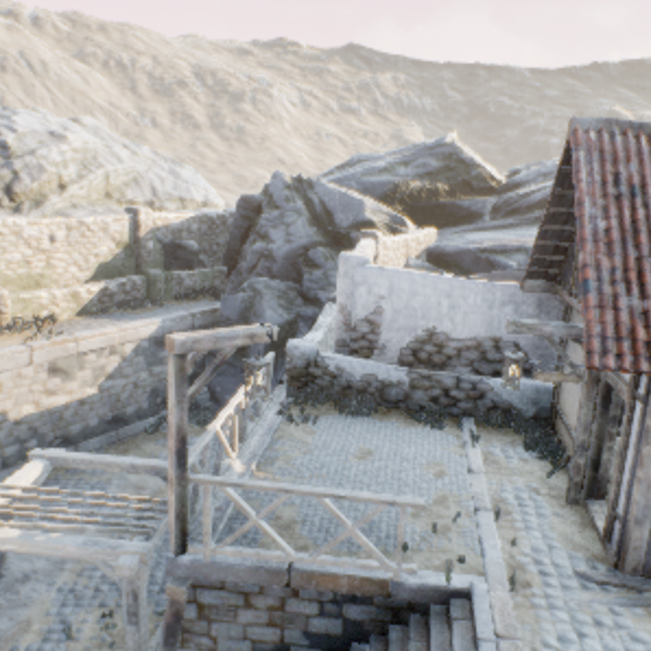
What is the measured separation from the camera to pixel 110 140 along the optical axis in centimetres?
3627

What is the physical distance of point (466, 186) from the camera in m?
31.1

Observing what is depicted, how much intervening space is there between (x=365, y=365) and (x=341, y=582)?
699 centimetres

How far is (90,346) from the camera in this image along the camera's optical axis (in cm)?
2003

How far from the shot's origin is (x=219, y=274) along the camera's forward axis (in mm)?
28095

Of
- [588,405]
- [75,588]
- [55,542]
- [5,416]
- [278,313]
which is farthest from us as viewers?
[278,313]

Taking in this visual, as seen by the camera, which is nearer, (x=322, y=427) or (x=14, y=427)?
(x=322, y=427)

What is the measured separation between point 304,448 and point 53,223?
13558 mm

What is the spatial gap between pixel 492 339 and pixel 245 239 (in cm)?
1504

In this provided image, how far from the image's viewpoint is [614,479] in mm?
9599

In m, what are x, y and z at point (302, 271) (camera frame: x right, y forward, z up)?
(-0.73, 24.01, 1.76)

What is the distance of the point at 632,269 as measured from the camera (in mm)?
9075

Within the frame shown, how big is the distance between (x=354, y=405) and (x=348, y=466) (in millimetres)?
2829

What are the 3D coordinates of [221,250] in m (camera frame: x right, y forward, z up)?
(-4.20, 29.30, 3.03)

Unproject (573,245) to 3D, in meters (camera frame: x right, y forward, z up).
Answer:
(4.58, 12.70, 1.44)

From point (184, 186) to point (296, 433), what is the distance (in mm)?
23463

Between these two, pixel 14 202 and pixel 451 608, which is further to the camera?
pixel 14 202

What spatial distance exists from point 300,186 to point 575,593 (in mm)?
20521

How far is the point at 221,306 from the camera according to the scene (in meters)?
23.9

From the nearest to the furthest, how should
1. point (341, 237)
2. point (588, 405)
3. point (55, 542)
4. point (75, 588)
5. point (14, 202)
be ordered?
point (55, 542) < point (588, 405) < point (75, 588) < point (341, 237) < point (14, 202)

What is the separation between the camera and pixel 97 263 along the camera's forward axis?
24.1 m

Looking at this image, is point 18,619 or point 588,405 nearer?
point 588,405

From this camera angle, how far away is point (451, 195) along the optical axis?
30789mm
